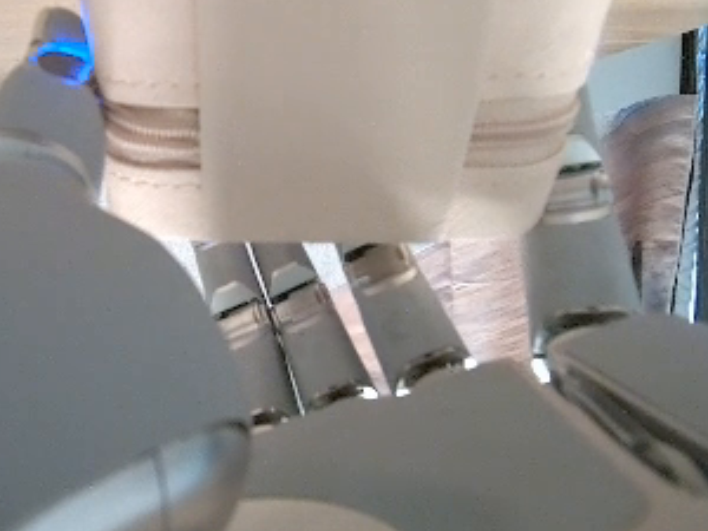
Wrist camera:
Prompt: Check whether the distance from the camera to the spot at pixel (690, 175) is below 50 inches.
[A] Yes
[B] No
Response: [A] Yes

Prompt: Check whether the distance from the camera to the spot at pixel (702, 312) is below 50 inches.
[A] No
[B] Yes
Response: [A] No

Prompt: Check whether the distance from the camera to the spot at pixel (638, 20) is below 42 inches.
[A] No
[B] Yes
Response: [B] Yes

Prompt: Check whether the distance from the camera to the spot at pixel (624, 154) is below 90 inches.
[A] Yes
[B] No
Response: [A] Yes

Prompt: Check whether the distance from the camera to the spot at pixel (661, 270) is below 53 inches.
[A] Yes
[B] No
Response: [A] Yes

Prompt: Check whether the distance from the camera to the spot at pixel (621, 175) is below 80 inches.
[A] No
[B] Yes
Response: [B] Yes

